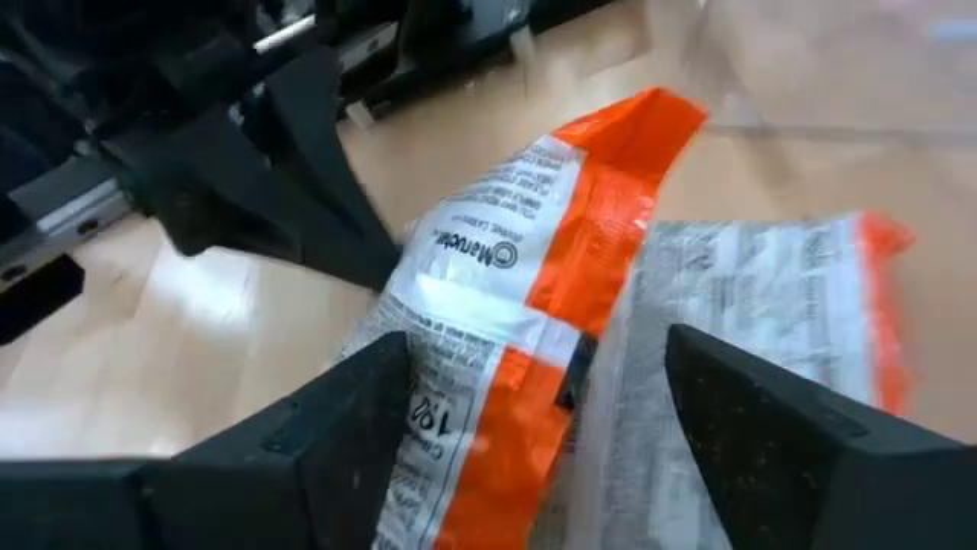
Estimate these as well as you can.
Relative to the gripper's current aim, how far over and up or down is the orange-white packet located at (507, 283)? Answer in cm.
0.7 centimetres left / 1.8 centimetres up.
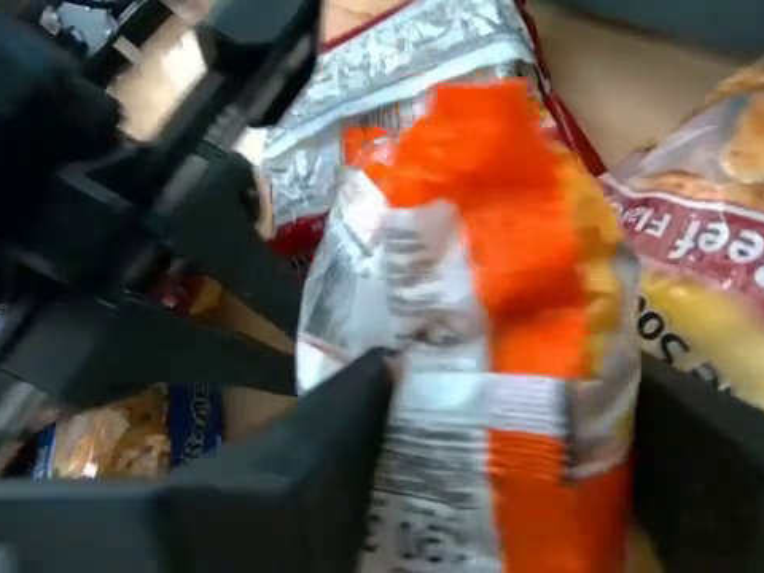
Relative to the gripper's current aim, how far over and up or down is the packet located at (473, 271)? Answer in cm.
0.7 centimetres left / 2.9 centimetres up.
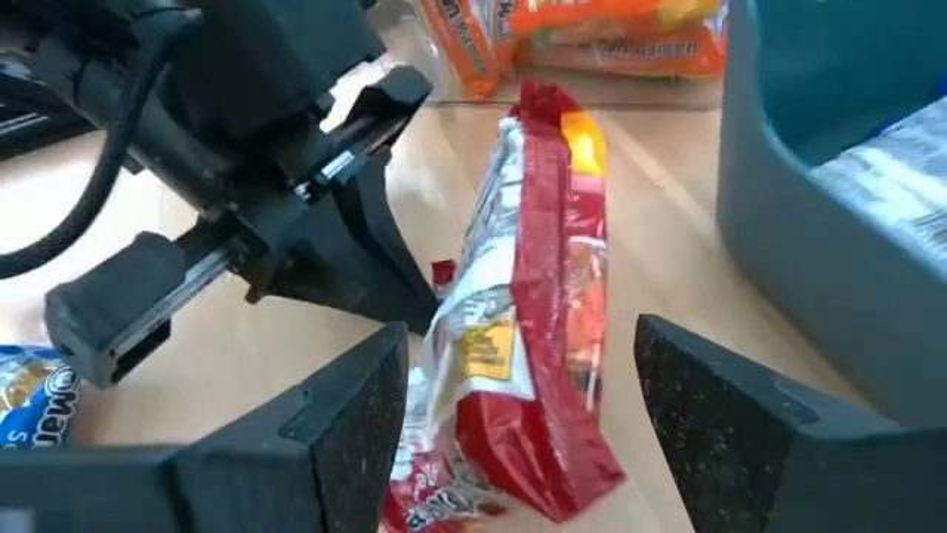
Relative to the gripper's current aim, how far over and up or down is the teal bin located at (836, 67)? Answer in cm.
14.4 centimetres right / 6.5 centimetres up.
